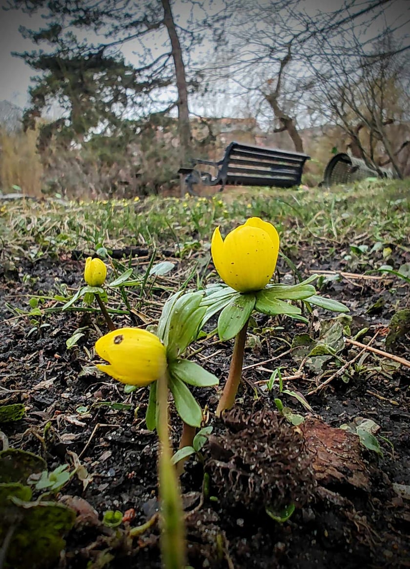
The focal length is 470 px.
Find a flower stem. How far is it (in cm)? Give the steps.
Location: (233, 373)
Edge pixels: (219, 416), (248, 321)
Size in pixels = √((248 − 219)² + (416 − 321)²) = 99 px
Actual size ≈ 3.7 cm
Distance = focal length × actual size / size in pixels = 470 × 3.7 / 99 = 17.6 cm
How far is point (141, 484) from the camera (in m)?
0.165
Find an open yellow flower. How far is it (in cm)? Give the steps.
Location: (246, 255)
Edge pixels: (230, 285), (265, 221)
Size in pixels = √((265 − 230)² + (285 − 221)²) = 73 px
Actual size ≈ 2.5 cm
Distance = focal length × actual size / size in pixels = 470 × 2.5 / 73 = 16.1 cm
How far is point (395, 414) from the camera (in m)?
0.205
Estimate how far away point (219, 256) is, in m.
0.165
